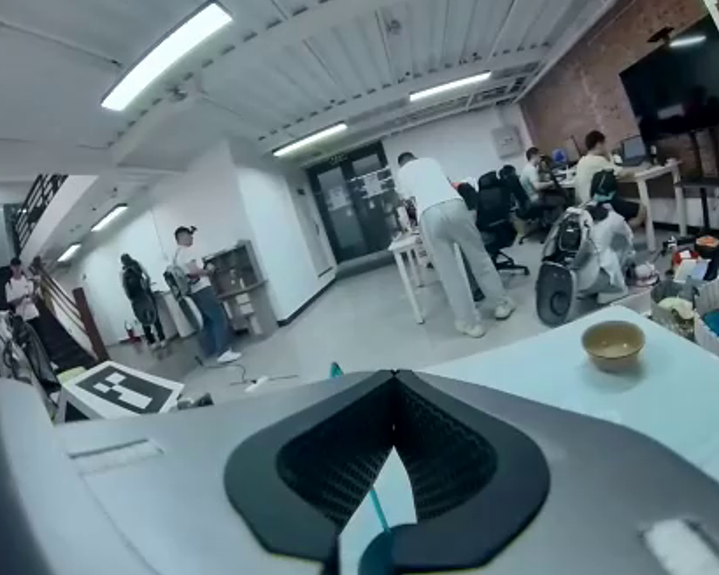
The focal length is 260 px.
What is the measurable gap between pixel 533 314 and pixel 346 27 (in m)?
3.034

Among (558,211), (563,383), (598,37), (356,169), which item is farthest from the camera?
(356,169)

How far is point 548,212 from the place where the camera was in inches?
118.21

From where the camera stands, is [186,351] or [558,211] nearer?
[558,211]

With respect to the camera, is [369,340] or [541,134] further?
[541,134]

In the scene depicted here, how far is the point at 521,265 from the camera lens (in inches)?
102.27

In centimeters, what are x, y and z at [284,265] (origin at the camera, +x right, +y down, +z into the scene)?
(-119.0, -33.2, 421.7)

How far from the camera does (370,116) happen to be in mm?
3779

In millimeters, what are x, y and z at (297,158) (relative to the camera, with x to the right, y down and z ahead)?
(-1180, -2286, 4442)

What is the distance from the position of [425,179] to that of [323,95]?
8.263 feet

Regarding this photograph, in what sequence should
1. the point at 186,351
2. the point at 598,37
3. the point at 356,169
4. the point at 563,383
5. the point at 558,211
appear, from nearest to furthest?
the point at 563,383
the point at 598,37
the point at 558,211
the point at 186,351
the point at 356,169

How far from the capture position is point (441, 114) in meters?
3.719

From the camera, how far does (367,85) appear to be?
10.063ft

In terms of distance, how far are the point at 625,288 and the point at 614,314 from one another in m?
1.423

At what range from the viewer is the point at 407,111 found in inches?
143.82

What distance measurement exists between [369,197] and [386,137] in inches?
42.98

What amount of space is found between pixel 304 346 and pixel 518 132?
15.916ft

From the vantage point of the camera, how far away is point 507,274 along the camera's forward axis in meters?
2.579

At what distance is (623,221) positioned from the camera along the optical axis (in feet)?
3.925

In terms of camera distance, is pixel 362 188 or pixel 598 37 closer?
pixel 598 37

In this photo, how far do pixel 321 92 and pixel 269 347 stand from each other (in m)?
3.344

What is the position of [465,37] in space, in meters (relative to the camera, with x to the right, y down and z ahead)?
(1.201, -3.007, 2.190)

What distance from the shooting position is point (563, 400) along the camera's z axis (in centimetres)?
35.2
